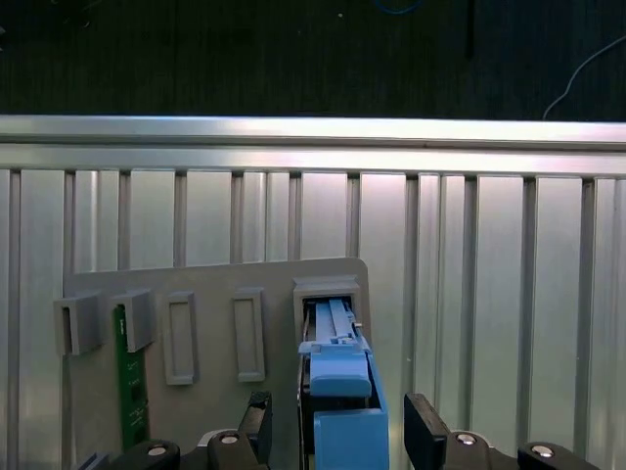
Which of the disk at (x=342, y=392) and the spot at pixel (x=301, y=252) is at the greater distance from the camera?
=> the spot at pixel (x=301, y=252)
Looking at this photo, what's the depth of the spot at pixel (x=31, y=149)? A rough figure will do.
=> about 27cm
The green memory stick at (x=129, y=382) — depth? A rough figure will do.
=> about 24cm
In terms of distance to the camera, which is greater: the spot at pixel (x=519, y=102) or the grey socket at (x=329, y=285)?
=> the spot at pixel (x=519, y=102)
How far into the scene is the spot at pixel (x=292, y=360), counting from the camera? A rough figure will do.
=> about 26cm
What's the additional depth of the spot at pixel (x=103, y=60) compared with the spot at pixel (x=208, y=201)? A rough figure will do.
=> about 82cm
